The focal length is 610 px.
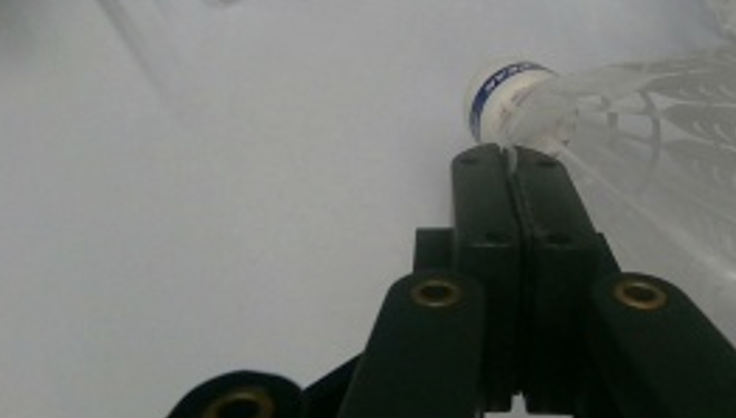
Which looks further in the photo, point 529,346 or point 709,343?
point 529,346

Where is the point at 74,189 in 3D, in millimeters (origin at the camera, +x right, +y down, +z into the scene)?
(-108, -8, 244)

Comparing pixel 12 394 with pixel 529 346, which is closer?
pixel 529 346

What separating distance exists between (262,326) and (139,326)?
4.5 centimetres

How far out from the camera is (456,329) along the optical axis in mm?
68

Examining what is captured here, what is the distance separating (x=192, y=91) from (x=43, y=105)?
2.87 inches

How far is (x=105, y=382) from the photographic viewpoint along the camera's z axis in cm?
20.5

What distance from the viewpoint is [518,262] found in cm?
8.1

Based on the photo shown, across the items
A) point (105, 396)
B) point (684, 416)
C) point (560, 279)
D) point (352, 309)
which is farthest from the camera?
point (105, 396)

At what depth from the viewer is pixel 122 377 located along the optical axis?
20.4 centimetres

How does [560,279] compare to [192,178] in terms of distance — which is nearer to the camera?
[560,279]

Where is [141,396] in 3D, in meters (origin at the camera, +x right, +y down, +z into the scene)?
(-0.068, 0.057, 0.198)

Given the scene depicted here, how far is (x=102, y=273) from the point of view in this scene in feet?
0.733

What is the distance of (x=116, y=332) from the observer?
8.31 inches

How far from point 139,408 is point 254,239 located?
6.0 centimetres

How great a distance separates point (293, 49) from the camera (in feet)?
0.767

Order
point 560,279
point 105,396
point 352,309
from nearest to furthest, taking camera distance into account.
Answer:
1. point 560,279
2. point 352,309
3. point 105,396

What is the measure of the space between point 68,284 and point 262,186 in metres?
0.076

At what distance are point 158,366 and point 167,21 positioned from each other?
14.4cm

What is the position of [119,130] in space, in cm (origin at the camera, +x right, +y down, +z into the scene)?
(-9.5, -3.1, 24.9)

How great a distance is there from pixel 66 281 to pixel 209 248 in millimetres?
56

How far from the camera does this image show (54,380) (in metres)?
0.213

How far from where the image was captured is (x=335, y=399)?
0.233 feet
